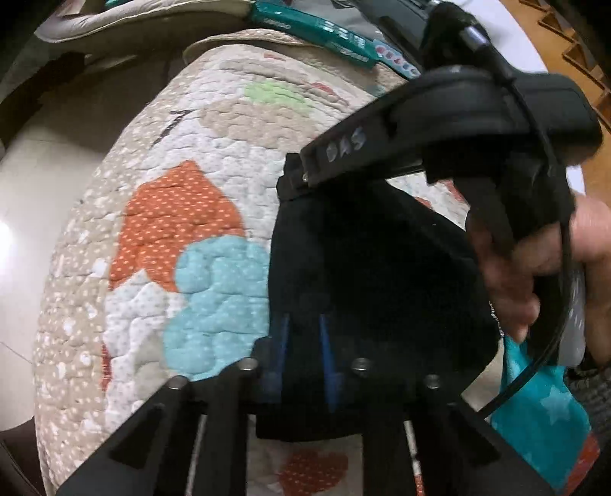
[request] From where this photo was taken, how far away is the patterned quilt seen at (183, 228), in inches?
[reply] 5.1 inches
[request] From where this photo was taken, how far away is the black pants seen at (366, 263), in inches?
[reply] 6.2 inches
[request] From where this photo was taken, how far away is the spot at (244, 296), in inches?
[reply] 5.0 inches
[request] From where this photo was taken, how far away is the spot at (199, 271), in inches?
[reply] 4.8 inches
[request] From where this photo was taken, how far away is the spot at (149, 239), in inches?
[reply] 4.6 inches
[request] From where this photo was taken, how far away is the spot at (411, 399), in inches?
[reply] 2.6 inches
